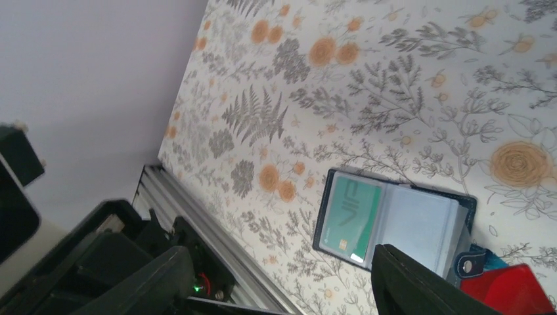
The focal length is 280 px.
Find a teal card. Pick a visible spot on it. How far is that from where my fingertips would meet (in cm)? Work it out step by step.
Where the fingertips would meet: at (285, 260), depth: about 9.5 cm
Teal card: at (355, 198), depth: about 32.0 cm
Ahead = object depth - fingertip depth = 32.0 - 9.5 = 22.5 cm
Right of the fingertips: about 8.3 cm
Down from the fingertips: about 1.0 cm
Total distance = sqrt(ahead^2 + right^2 + down^2) = sqrt(22.5^2 + 8.3^2 + 1.0^2) = 24.0 cm
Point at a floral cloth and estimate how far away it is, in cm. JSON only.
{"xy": [399, 88], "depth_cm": 31.3}
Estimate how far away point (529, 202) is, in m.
0.23
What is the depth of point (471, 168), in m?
0.26
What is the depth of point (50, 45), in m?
0.49
